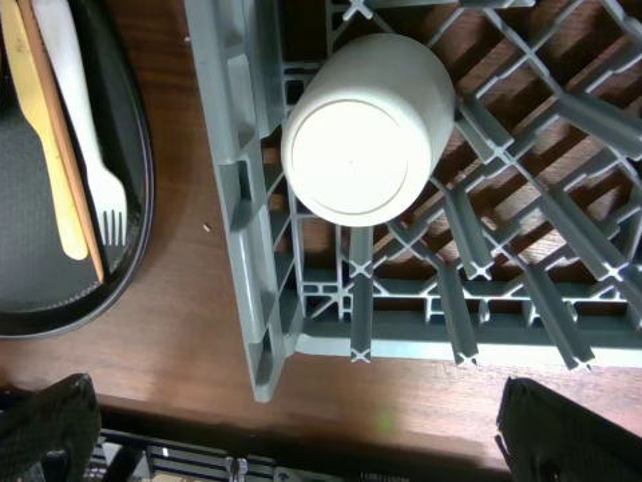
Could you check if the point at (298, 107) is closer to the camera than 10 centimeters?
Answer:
No
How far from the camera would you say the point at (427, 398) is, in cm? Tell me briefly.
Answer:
The estimated depth of the point at (427, 398) from the camera is 37.1 centimeters.
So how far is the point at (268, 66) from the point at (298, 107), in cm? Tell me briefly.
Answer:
The 3D distance between the point at (268, 66) and the point at (298, 107) comes to 6.6 centimeters.
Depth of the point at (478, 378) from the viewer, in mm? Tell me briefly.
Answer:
The point at (478, 378) appears at a camera distance of 354 millimeters.
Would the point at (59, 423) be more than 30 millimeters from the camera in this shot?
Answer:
Yes
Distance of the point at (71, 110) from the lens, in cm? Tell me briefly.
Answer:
In camera coordinates, the point at (71, 110) has a depth of 26.4 centimeters.
